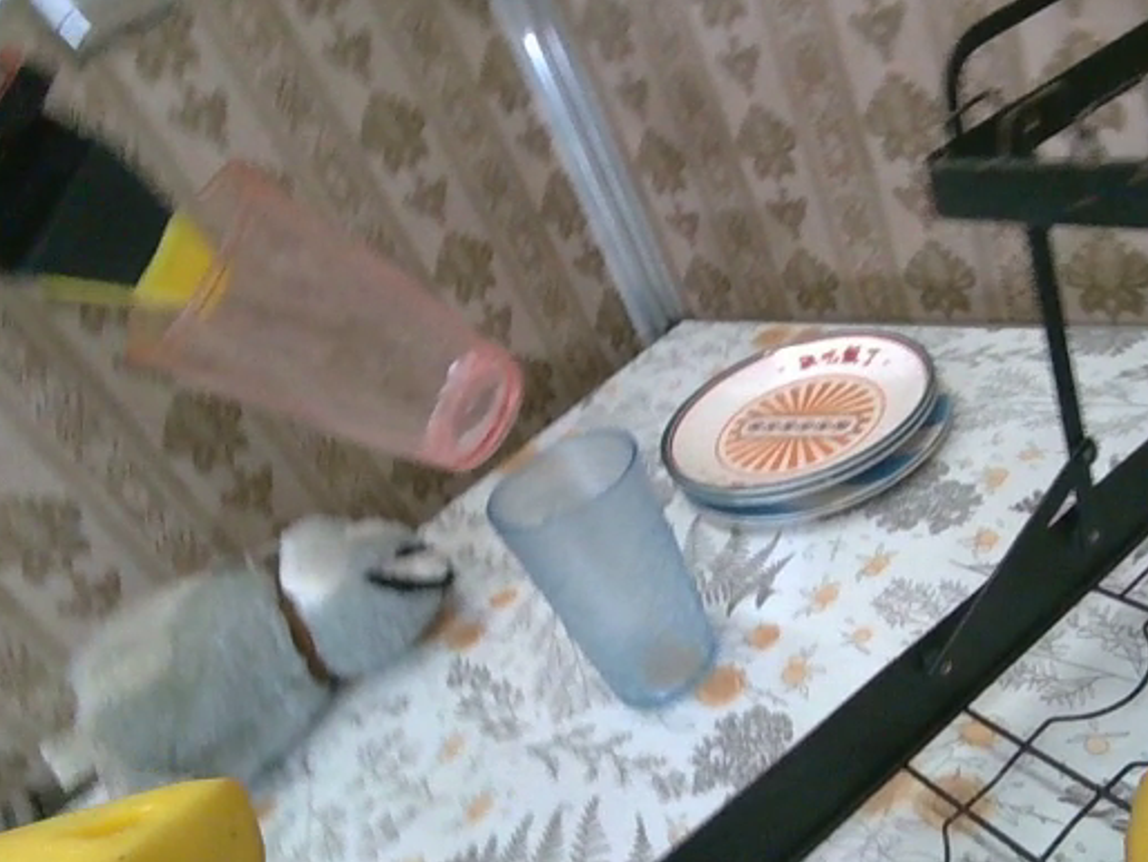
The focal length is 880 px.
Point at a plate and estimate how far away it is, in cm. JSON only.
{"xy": [798, 418], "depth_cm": 63.4}
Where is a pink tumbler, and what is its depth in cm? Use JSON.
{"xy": [302, 324], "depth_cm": 33.8}
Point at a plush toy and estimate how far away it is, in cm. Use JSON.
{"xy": [208, 677], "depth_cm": 52.4}
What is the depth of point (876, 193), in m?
0.730
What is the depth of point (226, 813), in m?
0.088
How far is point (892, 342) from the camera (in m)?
0.642
